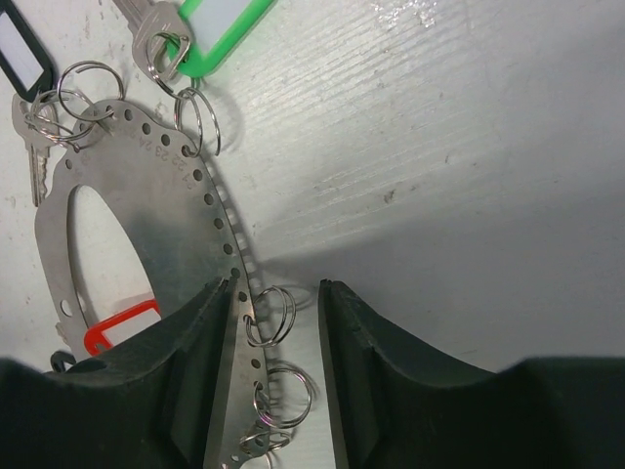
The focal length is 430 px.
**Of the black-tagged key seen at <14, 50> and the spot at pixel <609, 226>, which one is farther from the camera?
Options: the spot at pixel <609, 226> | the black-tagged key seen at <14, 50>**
the black-tagged key seen at <14, 50>

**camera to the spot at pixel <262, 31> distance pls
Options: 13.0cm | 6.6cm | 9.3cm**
13.0cm

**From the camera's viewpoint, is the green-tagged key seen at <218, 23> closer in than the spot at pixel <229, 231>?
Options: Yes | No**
Yes

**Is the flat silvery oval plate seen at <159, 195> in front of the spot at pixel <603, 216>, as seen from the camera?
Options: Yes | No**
No

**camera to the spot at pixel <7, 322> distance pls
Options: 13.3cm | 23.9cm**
23.9cm

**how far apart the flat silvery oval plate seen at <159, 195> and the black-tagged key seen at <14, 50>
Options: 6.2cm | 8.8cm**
8.8cm

